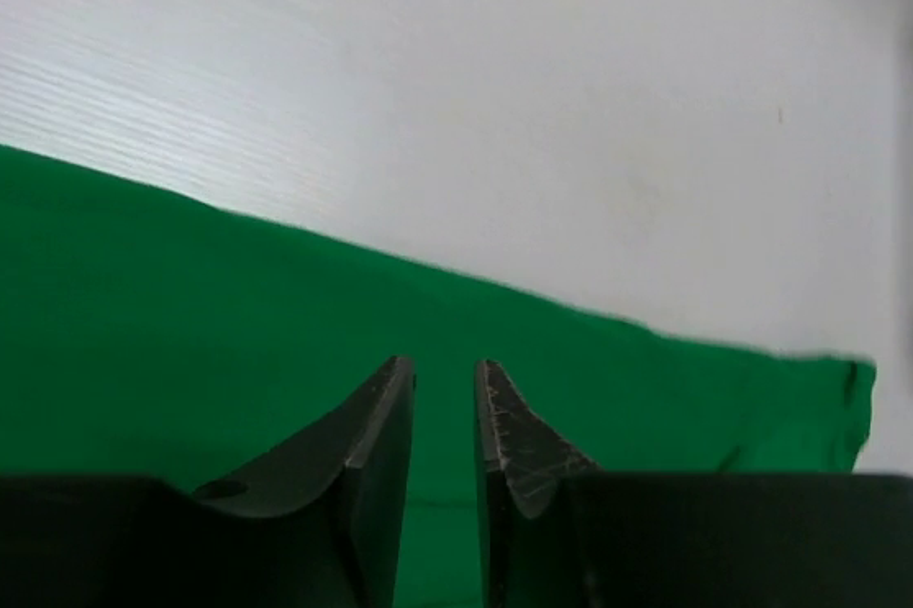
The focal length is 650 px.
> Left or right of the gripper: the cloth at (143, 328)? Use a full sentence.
In this image, the cloth at (143, 328) sits on the gripper's left.
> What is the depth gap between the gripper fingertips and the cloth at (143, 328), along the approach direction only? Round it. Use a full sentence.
Depth-wise, along the approach, the cloth at (143, 328) lies in front of the fingers by 2 in.
